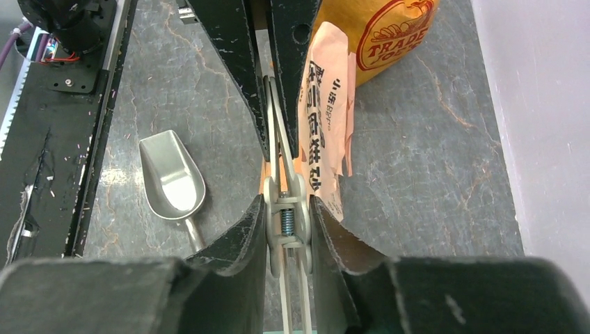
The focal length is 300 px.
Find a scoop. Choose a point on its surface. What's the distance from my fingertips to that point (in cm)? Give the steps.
Where the fingertips would meet: at (289, 203), depth ≈ 14.9 cm
Scoop: at (172, 177), depth ≈ 46.4 cm
Forward = object depth − fingertip depth = 46.4 − 14.9 = 31.5 cm
Right of the fingertips ≈ -18.5 cm
Down from the fingertips ≈ -0.2 cm
Distance = √(forward² + right² + down²) = √(31.5² + (-18.5)² + (-0.2)²) = 36.5 cm
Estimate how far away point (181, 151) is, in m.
0.461
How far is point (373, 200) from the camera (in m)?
0.503
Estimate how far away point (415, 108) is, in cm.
57.1
